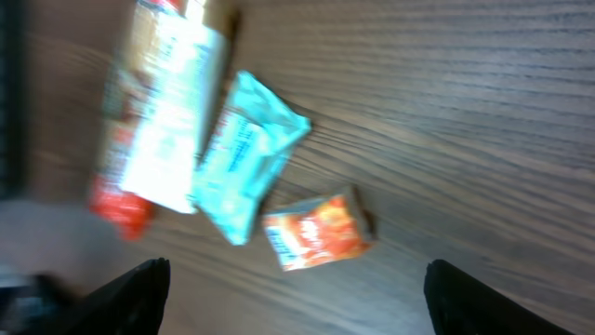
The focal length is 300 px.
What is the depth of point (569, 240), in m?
0.186
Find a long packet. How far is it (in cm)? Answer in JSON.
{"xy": [261, 129], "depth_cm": 24.2}
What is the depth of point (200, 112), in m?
0.279
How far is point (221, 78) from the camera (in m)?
0.287
